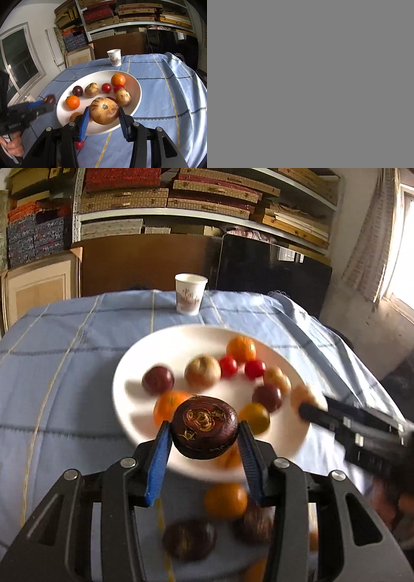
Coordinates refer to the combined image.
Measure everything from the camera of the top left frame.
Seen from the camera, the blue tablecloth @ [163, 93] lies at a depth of 19.4 centimeters.
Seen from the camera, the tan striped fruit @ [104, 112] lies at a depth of 10.7 centimeters.
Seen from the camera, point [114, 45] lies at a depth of 113.8 centimeters.
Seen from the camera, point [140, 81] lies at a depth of 27.1 centimeters.
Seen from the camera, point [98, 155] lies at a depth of 11.4 centimeters.
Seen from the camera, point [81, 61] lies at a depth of 138.3 centimeters.
